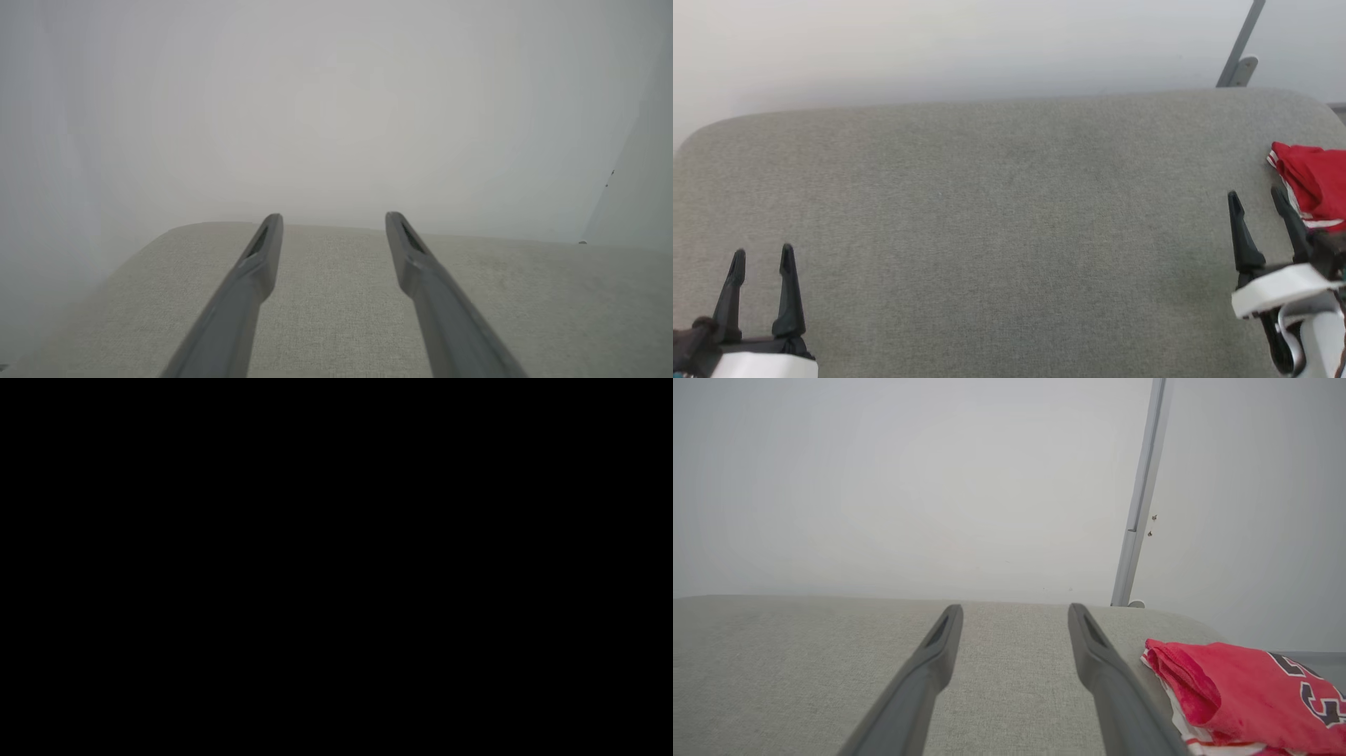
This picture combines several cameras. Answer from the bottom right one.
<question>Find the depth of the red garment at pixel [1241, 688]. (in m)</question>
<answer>about 0.229 m</answer>
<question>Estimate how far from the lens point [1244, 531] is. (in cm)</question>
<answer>about 62.6 cm</answer>
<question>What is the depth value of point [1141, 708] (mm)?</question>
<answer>about 63 mm</answer>
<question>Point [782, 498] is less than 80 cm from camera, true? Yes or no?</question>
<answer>yes</answer>
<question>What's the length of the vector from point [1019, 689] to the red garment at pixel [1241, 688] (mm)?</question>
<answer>about 208 mm</answer>
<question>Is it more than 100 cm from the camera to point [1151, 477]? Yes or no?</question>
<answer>no</answer>
